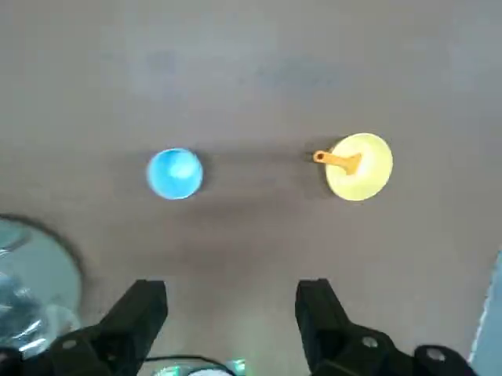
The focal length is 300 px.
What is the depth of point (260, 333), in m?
0.65
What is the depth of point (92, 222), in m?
0.54
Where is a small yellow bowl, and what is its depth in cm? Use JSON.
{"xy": [362, 169], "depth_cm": 56.5}
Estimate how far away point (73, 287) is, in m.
0.52
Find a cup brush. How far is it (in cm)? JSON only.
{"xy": [335, 160], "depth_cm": 50.8}
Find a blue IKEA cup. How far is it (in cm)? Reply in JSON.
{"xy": [174, 172], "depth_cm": 52.1}
